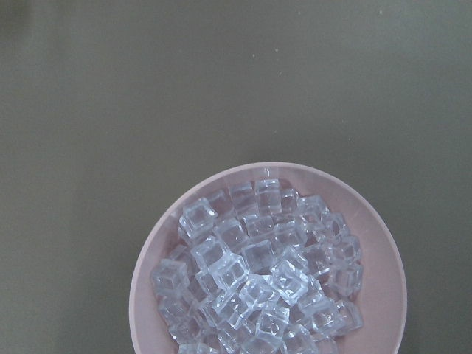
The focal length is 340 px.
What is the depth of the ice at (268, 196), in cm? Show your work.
Actual size ~ 2.0 cm
Endpoints: (256, 198), (280, 196)
Size in pixels = sqrt((280 - 256)**2 + (198 - 196)**2) = 24 px
Distance from the camera = focal length * actual size / size in pixels = 340 * 2.0 / 24 = 28.3 cm
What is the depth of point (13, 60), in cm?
32.1
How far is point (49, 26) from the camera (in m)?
0.327
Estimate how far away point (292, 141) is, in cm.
34.9
